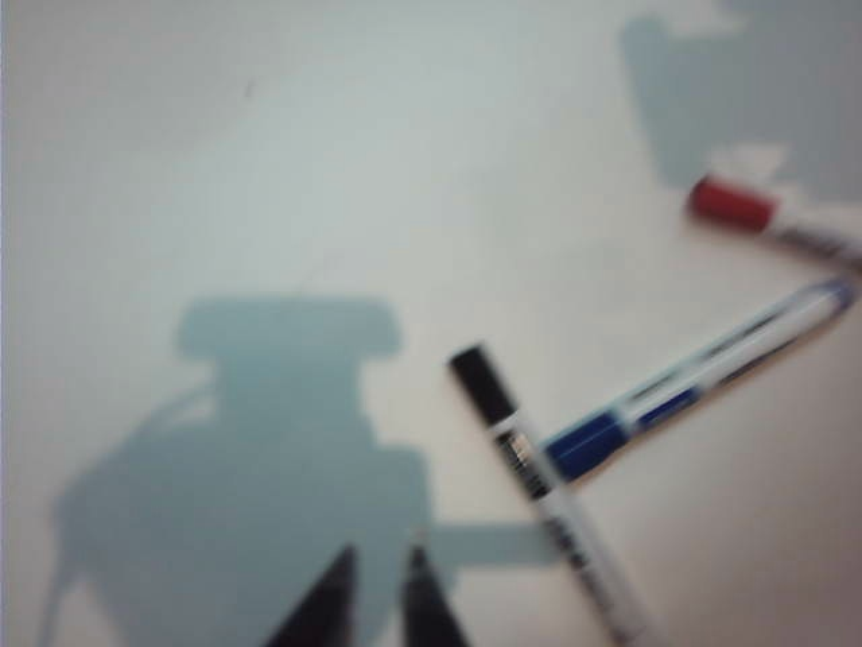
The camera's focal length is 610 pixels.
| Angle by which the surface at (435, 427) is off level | 0° |
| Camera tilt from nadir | 10° |
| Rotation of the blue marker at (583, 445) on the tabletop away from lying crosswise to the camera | 30° |
